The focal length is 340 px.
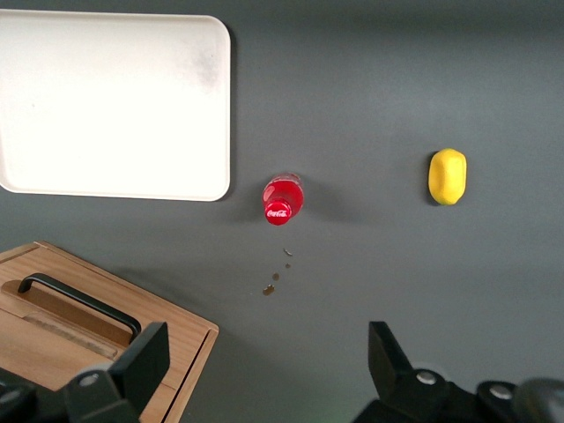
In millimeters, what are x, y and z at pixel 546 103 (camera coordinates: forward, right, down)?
(497, 385, -160)

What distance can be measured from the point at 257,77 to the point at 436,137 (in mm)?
284

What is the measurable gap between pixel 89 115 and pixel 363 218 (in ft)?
1.503

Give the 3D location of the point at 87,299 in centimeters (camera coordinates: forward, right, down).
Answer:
(45.1, -26.6, 11.7)

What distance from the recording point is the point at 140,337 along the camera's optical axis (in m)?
0.125

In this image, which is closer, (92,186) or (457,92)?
(457,92)

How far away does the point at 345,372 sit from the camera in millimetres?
603

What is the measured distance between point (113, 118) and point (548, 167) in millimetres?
675

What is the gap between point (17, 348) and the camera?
37.4 centimetres

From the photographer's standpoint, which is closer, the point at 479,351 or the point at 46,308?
the point at 46,308

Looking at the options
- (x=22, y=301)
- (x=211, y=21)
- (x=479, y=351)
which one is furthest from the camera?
(x=479, y=351)

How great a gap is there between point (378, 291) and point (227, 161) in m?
0.326

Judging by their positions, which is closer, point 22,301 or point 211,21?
point 22,301

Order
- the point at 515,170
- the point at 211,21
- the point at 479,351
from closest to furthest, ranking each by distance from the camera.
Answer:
1. the point at 211,21
2. the point at 515,170
3. the point at 479,351

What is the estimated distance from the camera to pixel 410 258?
55.4cm

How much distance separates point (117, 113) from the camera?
520mm

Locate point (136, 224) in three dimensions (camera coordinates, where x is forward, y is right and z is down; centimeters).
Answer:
(55.8, -24.8, 2.1)

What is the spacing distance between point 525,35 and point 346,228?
1.234 ft

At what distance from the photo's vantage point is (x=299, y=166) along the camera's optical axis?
20.81 inches

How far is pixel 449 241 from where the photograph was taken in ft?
1.791

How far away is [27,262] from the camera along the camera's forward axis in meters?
0.505

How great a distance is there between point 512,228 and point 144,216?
594 millimetres

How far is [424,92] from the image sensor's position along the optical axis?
499 millimetres
